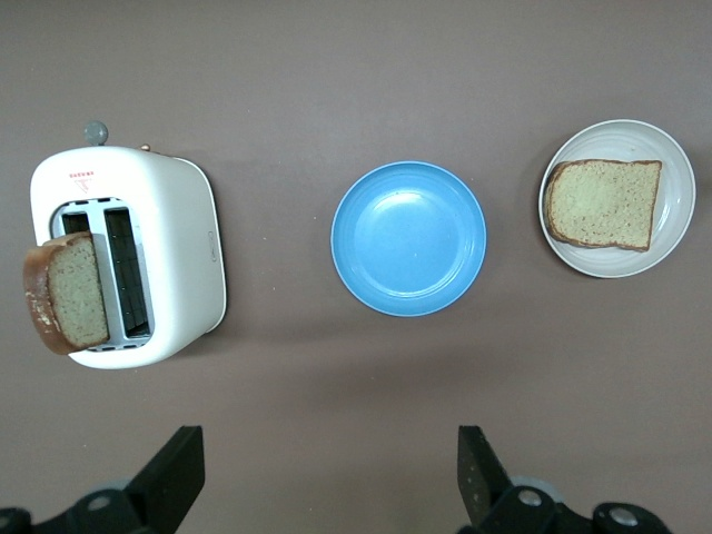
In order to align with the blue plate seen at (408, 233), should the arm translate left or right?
right
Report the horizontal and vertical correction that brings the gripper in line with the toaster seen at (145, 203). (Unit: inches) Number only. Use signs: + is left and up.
7.8, 4.2
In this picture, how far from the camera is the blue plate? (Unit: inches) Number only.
22.4
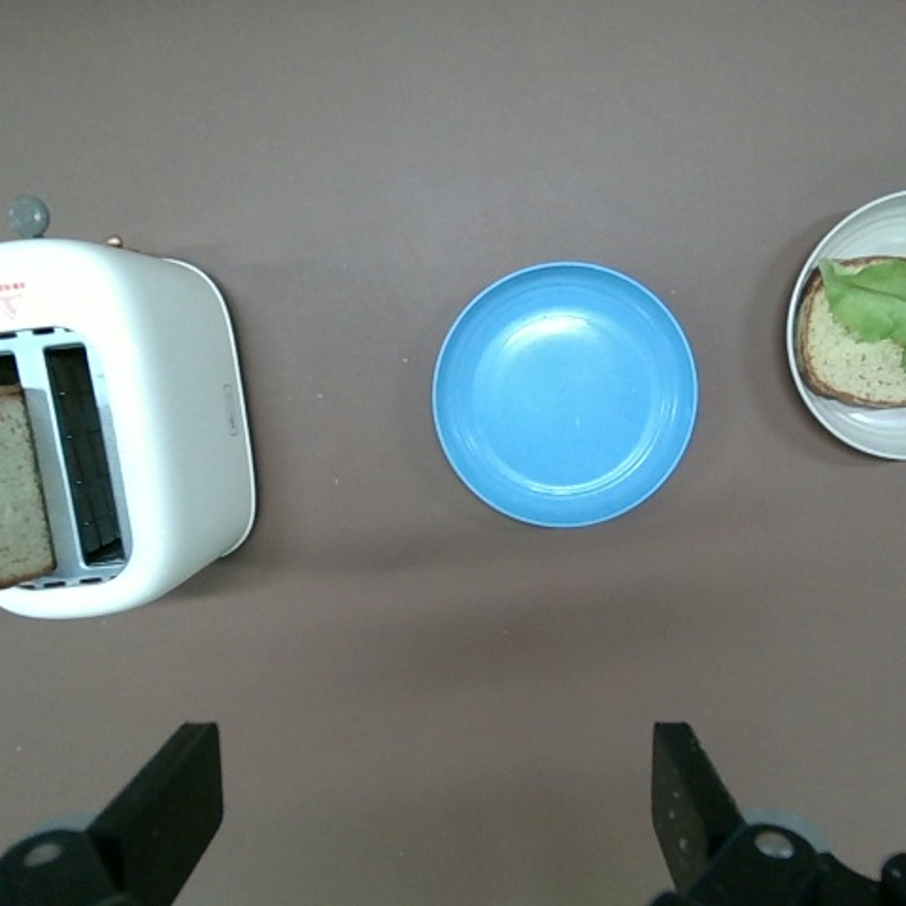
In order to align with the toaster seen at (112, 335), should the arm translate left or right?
left
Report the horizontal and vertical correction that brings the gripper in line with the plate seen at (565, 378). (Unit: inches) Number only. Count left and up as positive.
-2.8, 3.5
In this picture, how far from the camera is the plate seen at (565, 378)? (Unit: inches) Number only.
22.2
